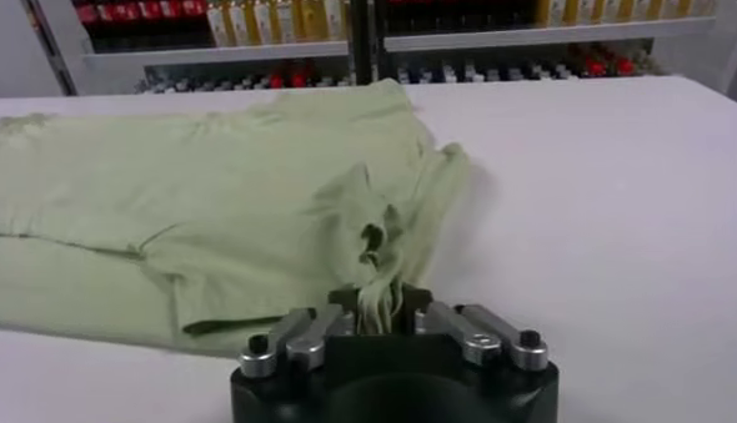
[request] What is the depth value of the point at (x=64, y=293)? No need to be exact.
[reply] 269 millimetres.
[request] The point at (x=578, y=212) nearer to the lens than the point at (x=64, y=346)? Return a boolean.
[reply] False
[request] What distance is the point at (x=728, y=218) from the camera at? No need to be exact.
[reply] 284 millimetres.
